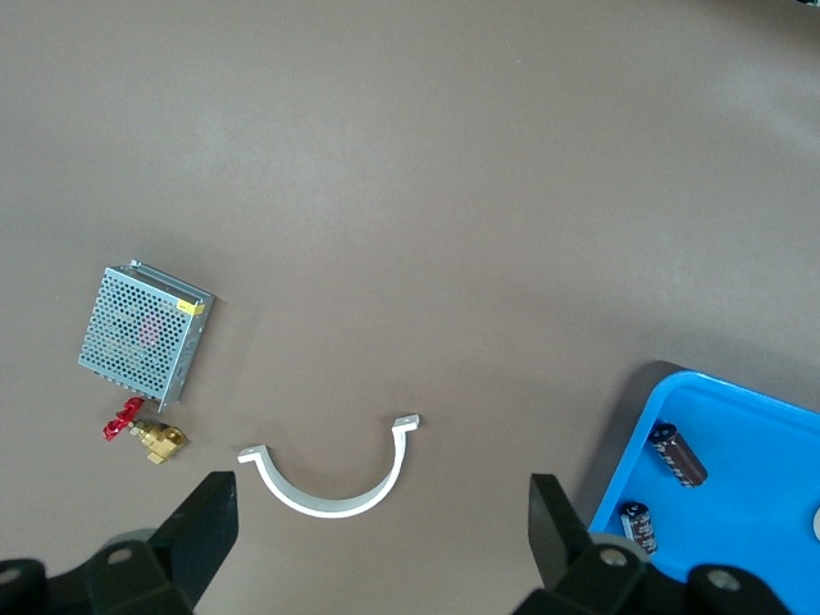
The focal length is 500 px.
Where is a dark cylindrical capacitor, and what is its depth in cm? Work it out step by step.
Location: (668, 441)
Opposite edges: (656, 426), (699, 483)
Size in pixels = √((699 - 656)² + (483 - 426)²) = 71 px
Real size ≈ 6.8 cm
Distance from the camera = focal length · real size / size in pixels = 500 · 6.8 / 71 = 47.9 cm
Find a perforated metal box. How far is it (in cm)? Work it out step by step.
Location: (149, 317)
Opposite edges: (123, 386), (164, 273)
Size in pixels = √((164 - 123)² + (386 - 273)²) = 120 px
Real size ≈ 12.4 cm
Distance from the camera = focal length · real size / size in pixels = 500 · 12.4 / 120 = 51.7 cm
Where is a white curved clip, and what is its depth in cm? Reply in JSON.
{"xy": [317, 506], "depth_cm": 54.2}
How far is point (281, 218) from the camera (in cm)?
51.0
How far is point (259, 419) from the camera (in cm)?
54.7
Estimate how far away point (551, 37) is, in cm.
46.5
